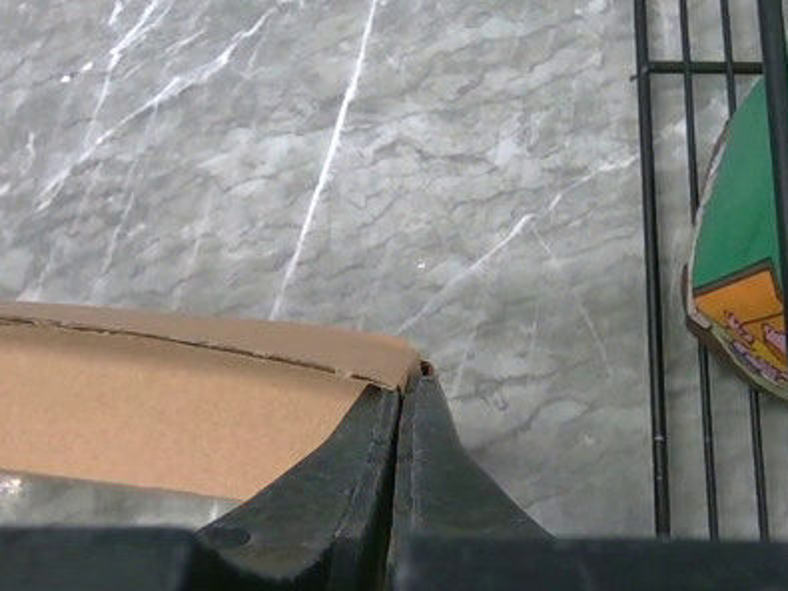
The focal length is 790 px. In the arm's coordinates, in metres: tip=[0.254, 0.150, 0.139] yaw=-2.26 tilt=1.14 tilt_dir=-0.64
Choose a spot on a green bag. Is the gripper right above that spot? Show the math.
Green bag: at (731, 274)
Where the gripper would land: (459, 451)
Offset right in the picture ≈ 0.082 m
Offset up in the picture ≈ 0.043 m
Picture right, in the arm's axes = (cos(yaw), sin(yaw)) = (cos(-2.26), sin(-2.26)) = (-0.636, -0.772)
Picture up, in the arm's axes = (-sin(yaw), cos(yaw)) = (0.772, -0.636)
Move = offset right × picture right + offset up × picture up = 0.082 × (-0.636, -0.772) + 0.043 × (0.772, -0.636) = (-0.019, -0.091) m
Target = tip + move = (0.254, 0.150) + (-0.019, -0.091) = (0.235, 0.059) m
Distance to move = √((-0.019)² + (-0.091)²) = 0.093 m
Lined up (within 0.02 m)? 0.093 ≥ 0.02, so no
